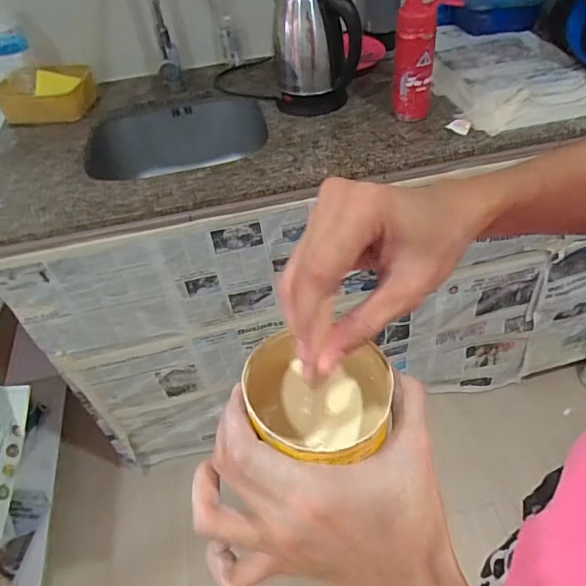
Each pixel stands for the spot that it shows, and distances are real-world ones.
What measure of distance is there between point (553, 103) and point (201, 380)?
1.021 metres

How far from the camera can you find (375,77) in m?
1.171

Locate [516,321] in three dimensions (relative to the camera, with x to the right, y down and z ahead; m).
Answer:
(0.629, 0.080, 1.358)

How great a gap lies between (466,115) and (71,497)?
1417 mm

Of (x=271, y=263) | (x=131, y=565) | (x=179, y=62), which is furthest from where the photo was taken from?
(x=131, y=565)

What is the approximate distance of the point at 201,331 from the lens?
3.715 ft

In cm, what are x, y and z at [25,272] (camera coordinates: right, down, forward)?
(-48.6, -3.9, 92.7)

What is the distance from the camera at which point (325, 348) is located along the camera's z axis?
24.3 centimetres

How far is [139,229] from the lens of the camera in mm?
910

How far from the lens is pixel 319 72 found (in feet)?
3.525

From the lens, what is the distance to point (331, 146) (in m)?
0.967

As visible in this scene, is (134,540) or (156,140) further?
(134,540)

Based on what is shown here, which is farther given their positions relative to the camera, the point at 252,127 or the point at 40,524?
the point at 40,524

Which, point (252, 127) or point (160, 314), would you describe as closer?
point (160, 314)

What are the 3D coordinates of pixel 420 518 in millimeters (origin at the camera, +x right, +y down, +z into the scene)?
(66, 116, 257)

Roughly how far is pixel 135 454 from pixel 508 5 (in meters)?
1.599

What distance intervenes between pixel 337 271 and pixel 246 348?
98.9 cm

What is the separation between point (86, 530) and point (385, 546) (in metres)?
1.389

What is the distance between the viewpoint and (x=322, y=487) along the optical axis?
248mm

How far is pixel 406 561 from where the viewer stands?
0.251m

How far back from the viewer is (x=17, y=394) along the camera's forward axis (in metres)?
1.092

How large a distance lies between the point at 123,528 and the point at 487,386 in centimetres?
115.2

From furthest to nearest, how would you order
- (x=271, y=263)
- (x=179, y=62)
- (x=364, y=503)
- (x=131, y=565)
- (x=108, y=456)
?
1. (x=108, y=456)
2. (x=131, y=565)
3. (x=179, y=62)
4. (x=271, y=263)
5. (x=364, y=503)
